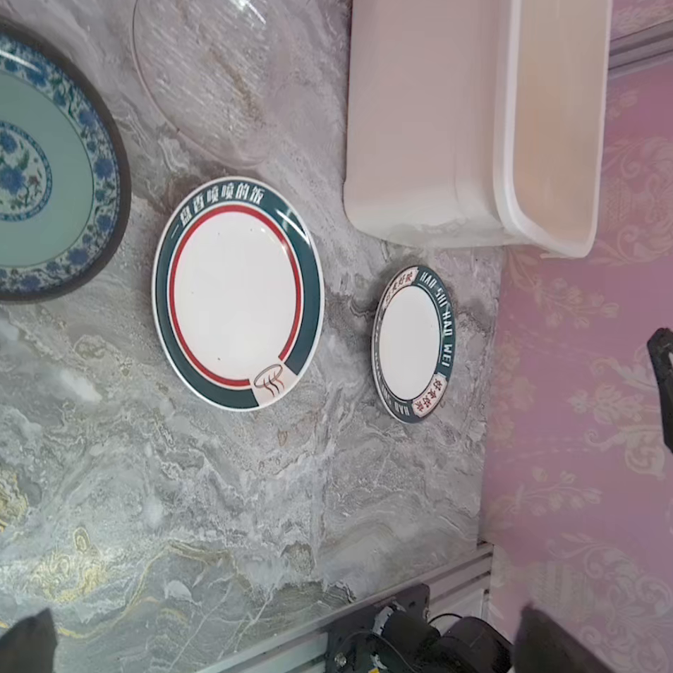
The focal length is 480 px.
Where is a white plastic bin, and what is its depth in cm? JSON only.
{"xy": [480, 31], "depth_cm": 37.5}
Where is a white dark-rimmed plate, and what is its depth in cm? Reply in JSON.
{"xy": [413, 322], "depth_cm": 59.5}
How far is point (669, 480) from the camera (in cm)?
64.9
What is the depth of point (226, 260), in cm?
40.0
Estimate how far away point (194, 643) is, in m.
0.408
